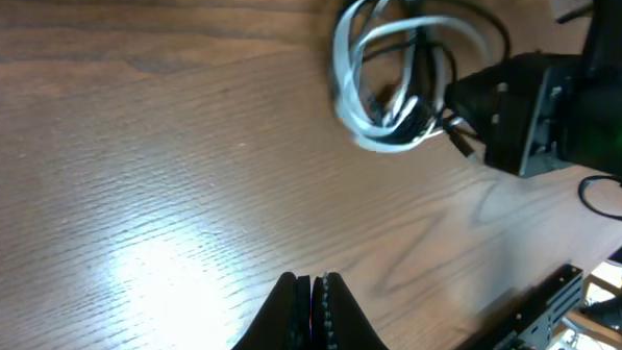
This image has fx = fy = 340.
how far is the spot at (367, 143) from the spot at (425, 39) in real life 10.0 centimeters
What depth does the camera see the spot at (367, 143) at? 27.5 centimeters
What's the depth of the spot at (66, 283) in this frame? 19.0 centimeters
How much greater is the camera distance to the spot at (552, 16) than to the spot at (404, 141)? 7.7 centimeters
